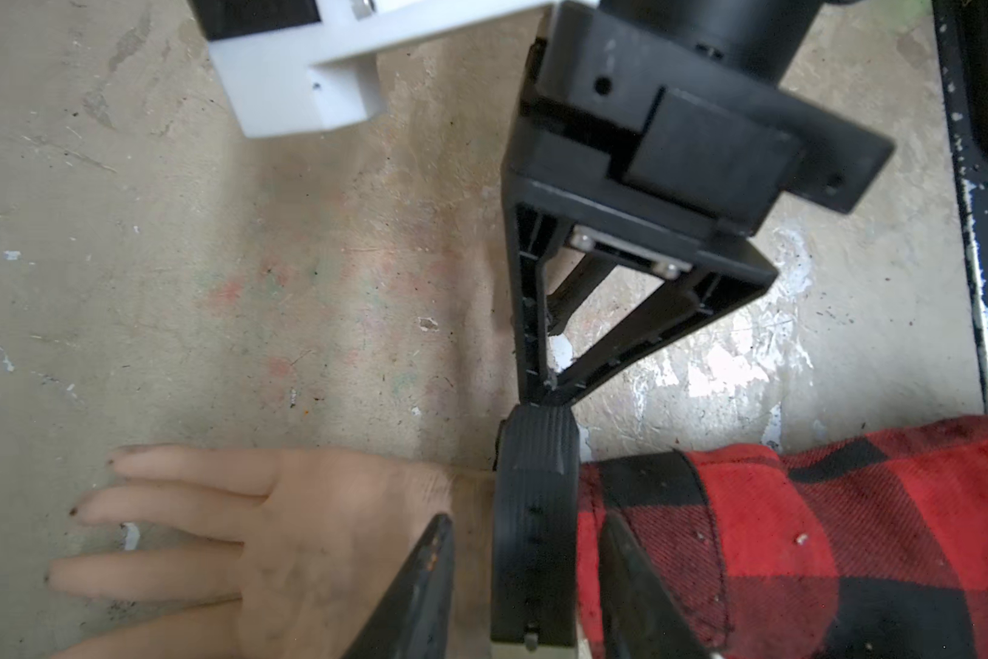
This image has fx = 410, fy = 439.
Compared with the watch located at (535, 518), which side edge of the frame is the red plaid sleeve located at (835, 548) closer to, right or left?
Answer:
right
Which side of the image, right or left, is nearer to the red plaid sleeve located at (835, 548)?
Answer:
right
